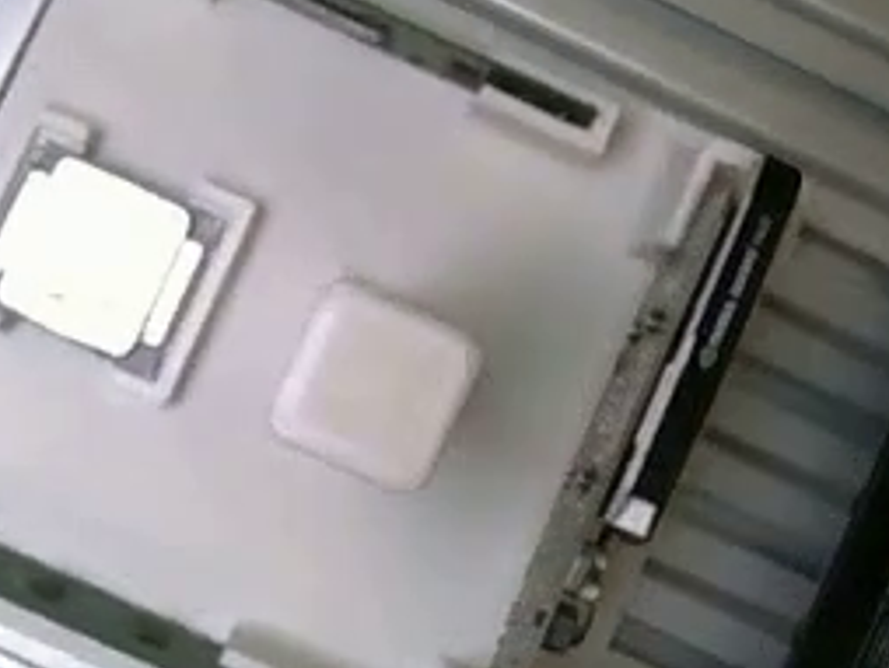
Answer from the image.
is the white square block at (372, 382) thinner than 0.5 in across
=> no
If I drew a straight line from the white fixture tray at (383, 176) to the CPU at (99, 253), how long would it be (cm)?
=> Roughly 7.8 cm in a straight line.
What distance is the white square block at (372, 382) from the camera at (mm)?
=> I'd say 227 mm.
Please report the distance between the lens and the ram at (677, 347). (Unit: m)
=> It's roughly 0.299 m from the lens.
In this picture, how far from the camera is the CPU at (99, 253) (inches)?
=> It's roughly 14.0 in from the lens.
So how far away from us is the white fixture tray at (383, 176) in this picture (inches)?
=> About 14.6 in from the camera.
